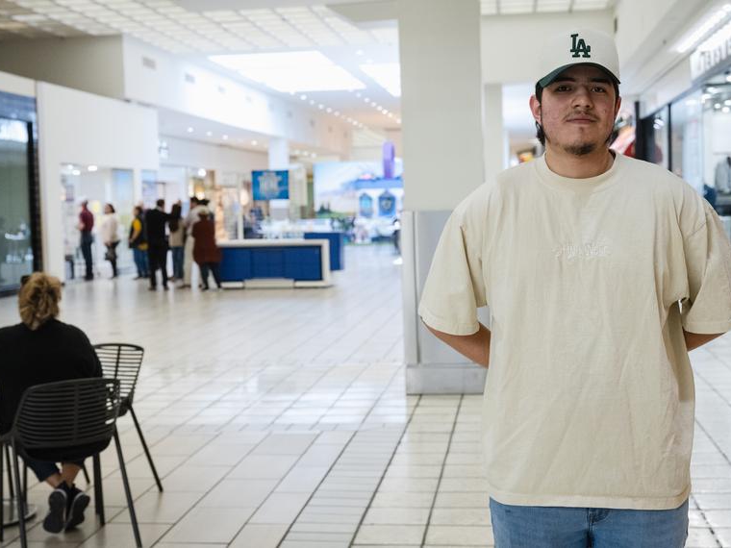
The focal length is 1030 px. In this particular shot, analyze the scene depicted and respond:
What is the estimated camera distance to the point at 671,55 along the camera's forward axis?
14.5 metres

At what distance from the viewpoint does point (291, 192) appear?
3115 cm

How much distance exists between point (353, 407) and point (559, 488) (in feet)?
16.6

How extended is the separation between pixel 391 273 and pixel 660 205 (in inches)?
731

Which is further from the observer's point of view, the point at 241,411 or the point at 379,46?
the point at 379,46

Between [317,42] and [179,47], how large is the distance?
309 cm

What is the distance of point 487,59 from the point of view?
18.3 meters

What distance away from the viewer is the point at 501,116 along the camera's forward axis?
2043cm

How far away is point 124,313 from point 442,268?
12.1 m

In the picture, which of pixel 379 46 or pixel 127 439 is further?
pixel 379 46

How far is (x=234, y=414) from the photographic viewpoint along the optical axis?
667 centimetres

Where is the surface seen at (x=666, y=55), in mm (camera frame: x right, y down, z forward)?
(4254, -3097, 14651)

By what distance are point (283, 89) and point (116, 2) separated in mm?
13036

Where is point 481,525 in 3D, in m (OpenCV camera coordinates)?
(0.47, 1.02, 4.19)

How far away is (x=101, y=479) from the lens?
468 centimetres

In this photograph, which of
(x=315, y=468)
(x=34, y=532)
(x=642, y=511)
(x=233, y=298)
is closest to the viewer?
(x=642, y=511)

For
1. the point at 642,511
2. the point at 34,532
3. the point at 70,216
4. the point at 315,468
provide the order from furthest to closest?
the point at 70,216
the point at 315,468
the point at 34,532
the point at 642,511

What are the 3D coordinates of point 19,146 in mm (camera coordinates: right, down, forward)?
(-5968, -2200, 17720)

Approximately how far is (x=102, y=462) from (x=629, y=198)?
4.28 metres

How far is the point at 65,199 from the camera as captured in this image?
19.7 metres

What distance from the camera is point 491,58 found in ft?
59.9

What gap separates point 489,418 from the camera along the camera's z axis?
6.11 feet

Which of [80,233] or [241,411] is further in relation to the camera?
[80,233]
